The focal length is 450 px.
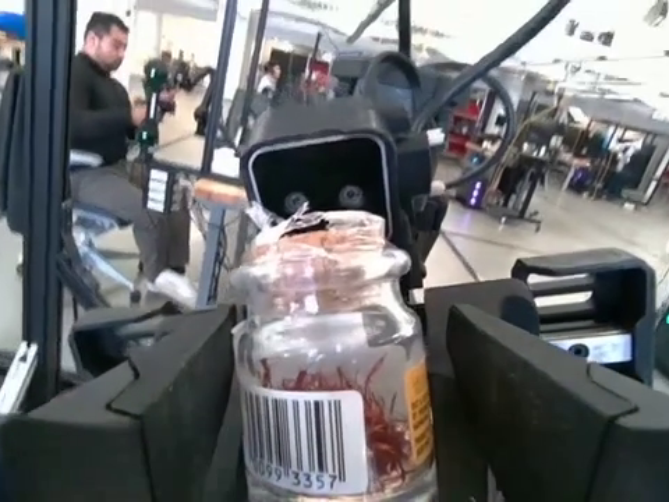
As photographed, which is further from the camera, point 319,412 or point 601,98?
point 601,98

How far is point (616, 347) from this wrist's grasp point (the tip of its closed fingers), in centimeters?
9.3

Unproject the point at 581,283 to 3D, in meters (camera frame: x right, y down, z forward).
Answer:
(0.076, 0.010, 0.145)

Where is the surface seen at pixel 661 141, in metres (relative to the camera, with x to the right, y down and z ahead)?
(3.081, -1.036, 4.459)

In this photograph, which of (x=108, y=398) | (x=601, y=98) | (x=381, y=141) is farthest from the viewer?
(x=601, y=98)

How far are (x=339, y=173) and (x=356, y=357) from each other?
83 millimetres

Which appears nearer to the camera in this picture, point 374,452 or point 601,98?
point 374,452

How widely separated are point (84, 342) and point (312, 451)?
0.106 metres

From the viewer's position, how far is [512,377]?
0.082 meters

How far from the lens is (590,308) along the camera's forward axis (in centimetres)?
14.9

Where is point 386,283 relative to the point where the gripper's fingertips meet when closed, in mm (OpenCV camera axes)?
(7, -12, -23)

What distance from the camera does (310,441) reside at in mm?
76

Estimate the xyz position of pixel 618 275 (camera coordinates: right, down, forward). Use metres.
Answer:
(0.089, 0.008, 0.148)

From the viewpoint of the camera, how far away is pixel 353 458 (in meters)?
0.076

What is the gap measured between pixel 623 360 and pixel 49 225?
529 mm

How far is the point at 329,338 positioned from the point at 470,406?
4.0 centimetres

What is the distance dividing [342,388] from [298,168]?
0.280ft

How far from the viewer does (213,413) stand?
86 millimetres

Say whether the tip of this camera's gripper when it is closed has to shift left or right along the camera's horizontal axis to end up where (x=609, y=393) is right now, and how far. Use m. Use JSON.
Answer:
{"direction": "right", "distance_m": 0.036}

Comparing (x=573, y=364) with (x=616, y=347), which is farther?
(x=616, y=347)

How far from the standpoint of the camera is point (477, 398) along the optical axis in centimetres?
9.4

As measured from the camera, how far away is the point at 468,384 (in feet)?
0.320

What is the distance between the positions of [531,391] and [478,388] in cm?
1.8

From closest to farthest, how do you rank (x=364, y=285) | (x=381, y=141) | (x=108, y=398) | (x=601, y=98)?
1. (x=108, y=398)
2. (x=364, y=285)
3. (x=381, y=141)
4. (x=601, y=98)

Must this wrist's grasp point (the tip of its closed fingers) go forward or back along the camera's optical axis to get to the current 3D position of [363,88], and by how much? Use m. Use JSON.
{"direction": "forward", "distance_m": 0.032}

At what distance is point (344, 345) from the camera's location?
7.6 centimetres

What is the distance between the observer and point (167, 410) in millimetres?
65
